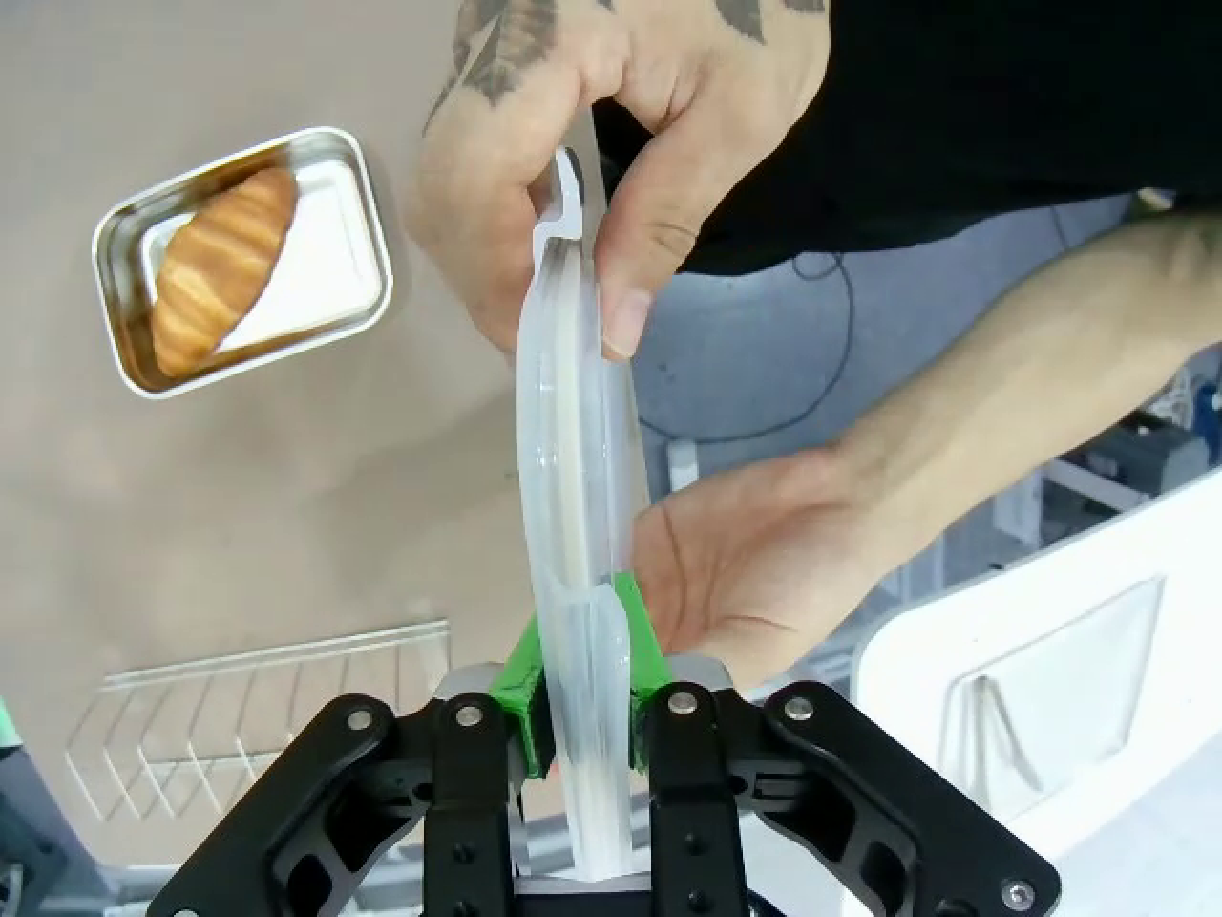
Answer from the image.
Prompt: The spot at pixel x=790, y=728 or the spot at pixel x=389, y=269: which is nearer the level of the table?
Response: It's the spot at pixel x=389, y=269.

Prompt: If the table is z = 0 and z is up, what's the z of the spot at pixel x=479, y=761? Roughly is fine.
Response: Its height is 38 cm.

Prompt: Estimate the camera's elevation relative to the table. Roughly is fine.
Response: It's 46 cm up.

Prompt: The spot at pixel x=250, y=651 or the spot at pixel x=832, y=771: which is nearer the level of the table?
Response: It's the spot at pixel x=250, y=651.

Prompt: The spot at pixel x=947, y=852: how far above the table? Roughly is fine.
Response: Its height is 42 cm.

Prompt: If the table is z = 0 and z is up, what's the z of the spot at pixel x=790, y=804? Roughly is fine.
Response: It's 39 cm up.

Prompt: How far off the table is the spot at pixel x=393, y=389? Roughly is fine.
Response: It's 0 cm up.

